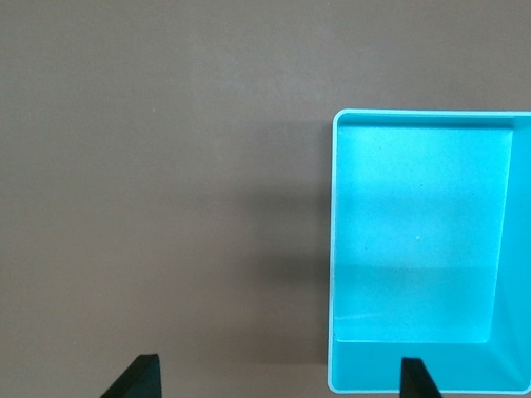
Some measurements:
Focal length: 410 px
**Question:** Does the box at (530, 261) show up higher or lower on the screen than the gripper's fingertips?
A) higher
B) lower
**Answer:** A)

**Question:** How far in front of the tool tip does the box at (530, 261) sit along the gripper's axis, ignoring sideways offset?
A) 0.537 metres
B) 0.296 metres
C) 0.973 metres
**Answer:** B)

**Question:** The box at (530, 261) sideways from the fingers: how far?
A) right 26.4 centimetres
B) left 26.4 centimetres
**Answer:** A)

